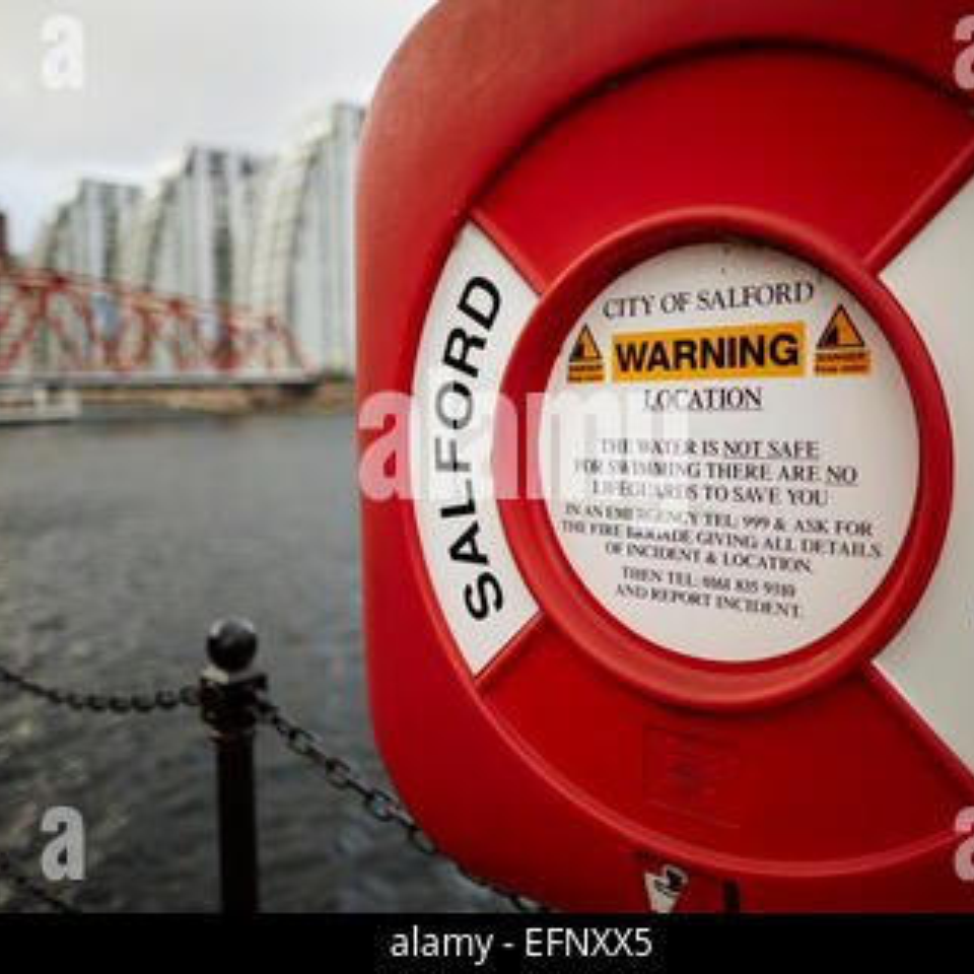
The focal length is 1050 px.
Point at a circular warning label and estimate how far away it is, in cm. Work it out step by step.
Location: (728, 451)
Endpoints: (701, 245), (753, 658)
Span in the image = sqrt((753 - 701)^2 + (658 - 245)^2) = 416 px
Actual span ≈ 42.7 cm
Distance = focal length * actual span / span in the image = 1050 * 42.7 / 416 = 107.8 cm
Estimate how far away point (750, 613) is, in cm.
107.5
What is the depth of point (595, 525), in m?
1.155
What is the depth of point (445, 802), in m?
1.219
